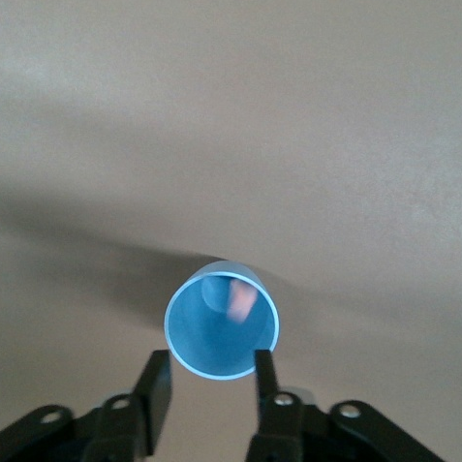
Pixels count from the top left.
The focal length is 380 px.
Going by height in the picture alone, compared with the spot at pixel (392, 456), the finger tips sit higher.
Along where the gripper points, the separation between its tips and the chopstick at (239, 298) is 17.9 centimetres.
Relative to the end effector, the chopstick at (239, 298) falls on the right.
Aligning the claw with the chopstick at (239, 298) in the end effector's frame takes 1.5 centimetres right and 2.3 centimetres down.
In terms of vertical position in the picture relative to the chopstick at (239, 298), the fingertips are further down.
